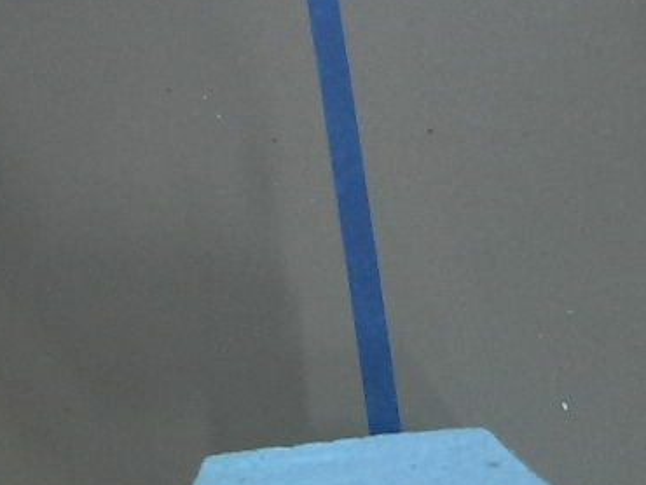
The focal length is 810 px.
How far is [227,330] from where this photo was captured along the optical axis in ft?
0.830

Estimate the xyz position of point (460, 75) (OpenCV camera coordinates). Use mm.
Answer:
(44, -53, 259)

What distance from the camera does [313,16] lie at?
0.843 feet

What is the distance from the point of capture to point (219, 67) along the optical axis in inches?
10.03

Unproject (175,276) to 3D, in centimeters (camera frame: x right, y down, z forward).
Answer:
(-4.6, 1.1, 25.3)

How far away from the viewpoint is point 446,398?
0.841 feet

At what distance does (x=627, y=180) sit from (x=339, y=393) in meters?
0.115

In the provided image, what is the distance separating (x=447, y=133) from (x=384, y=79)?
0.026 meters

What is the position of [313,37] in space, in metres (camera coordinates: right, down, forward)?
(-0.003, -0.065, 0.257)

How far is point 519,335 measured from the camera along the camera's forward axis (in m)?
0.258

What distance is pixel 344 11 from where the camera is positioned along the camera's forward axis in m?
0.257

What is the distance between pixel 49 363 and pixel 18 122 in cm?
7.6

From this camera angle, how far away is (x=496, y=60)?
0.260 m

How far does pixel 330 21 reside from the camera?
0.257 m

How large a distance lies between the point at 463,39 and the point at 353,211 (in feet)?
0.216

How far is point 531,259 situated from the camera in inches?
10.20

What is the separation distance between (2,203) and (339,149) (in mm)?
106

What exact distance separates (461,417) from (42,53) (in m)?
0.174
